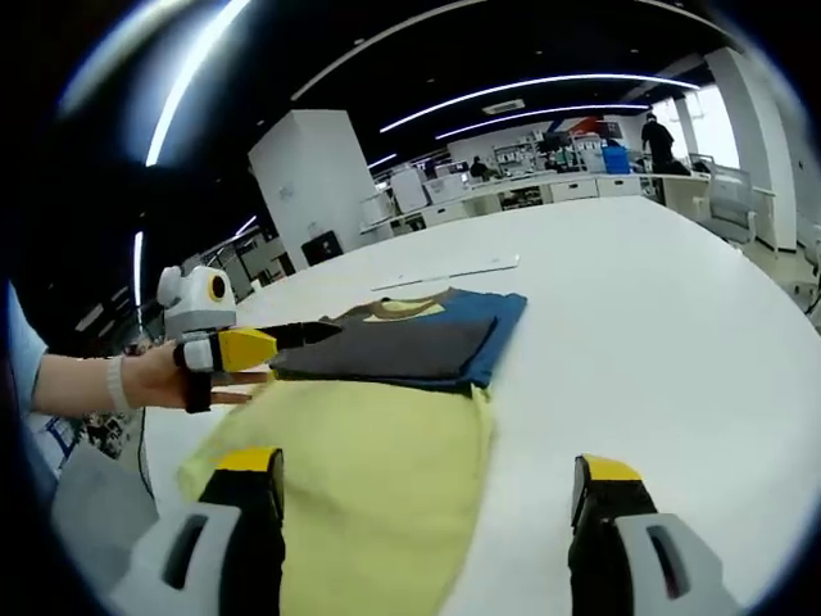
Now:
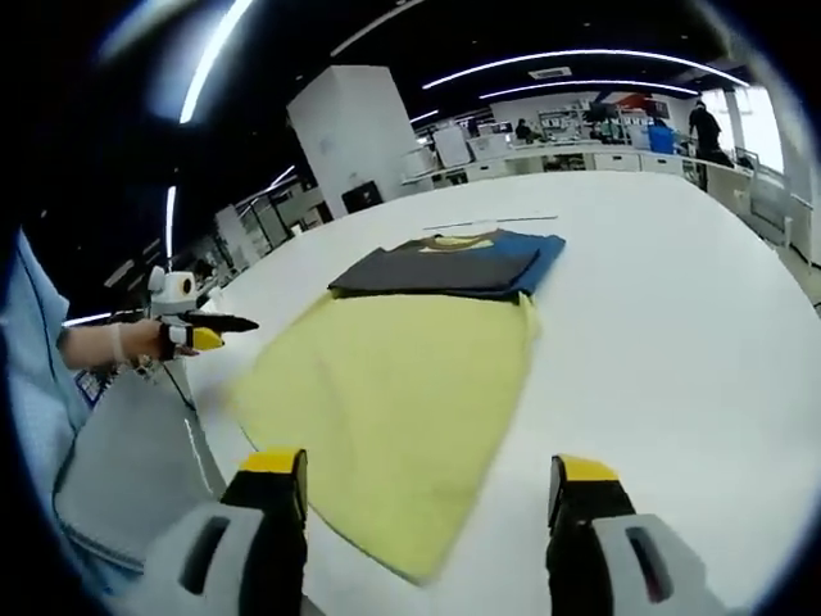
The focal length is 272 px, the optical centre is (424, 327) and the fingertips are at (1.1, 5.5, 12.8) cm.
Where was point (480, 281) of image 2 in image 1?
[428, 367]
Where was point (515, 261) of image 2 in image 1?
[468, 334]
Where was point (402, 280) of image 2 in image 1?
[345, 363]
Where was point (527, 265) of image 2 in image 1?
[482, 340]
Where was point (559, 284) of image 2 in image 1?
[522, 350]
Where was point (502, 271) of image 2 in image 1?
[453, 351]
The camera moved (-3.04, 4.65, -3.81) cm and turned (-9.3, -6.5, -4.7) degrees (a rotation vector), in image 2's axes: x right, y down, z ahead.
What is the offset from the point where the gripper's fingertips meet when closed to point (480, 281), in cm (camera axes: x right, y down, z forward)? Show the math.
Match in image 1: (428, 367)
Lens distortion: small
With the camera's turn undone = (428, 367) rotated by (9.3, 6.5, 4.7) degrees = (457, 324)
Disparity in y = 324 - 281 = 43 px
Pixels from centre = 324 - 327 = -3 px
Depth = (focal length * move down - pixels from centre * move ahead) / disparity = (272 * 4.65 - (-3) * (-3.81)) / 43 = (1264.8 - 11.43) / 43 = 1253.37 / 43 = 29.1 cm
Right of the camera ~ 6.2 cm
Down from the camera ~ -5.1 cm
From the fingertips = (right, down, depth) - fingertips = (6.2, -5.1, 29.1) - (1.1, 5.5, 12.8) = (5.1, -10.6, 16.3) cm
Is that point where the fingertips would close? no
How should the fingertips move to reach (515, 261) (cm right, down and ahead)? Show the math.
Match in image 1: (468, 334)
Lens distortion: too large to triangulate
Depth by eye ~ 30.3 cm
Right of the camera ~ 10.8 cm
Down from the camera ~ -7.9 cm
From the fingertips = (right, down, depth) - fingertips = (10.8, -7.9, 30.3) - (1.1, 5.5, 12.8) = (9.7, -13.4, 17.5) cm
Is that point where the fingertips would close? no
